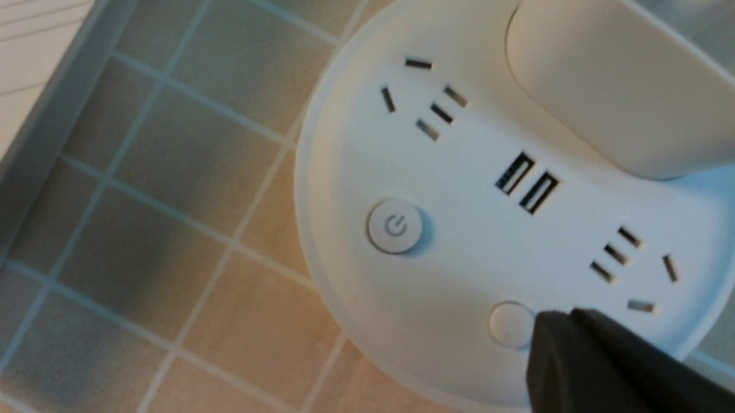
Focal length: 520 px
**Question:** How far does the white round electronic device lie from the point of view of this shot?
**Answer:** 14.4 cm

